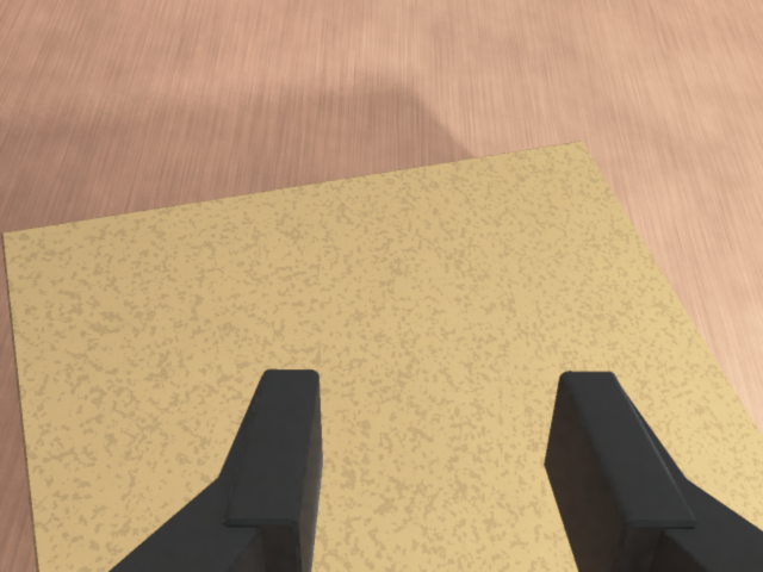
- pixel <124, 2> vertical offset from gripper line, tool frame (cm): 4.1 up
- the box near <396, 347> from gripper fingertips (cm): 10.4
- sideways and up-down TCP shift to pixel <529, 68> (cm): 8.2 to the right, 0.4 up
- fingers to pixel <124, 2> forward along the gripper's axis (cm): 29.3
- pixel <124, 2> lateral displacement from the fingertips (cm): 14.6 to the left
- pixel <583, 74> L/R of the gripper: right
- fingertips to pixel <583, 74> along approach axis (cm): 32.1
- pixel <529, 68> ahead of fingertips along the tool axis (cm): 31.5
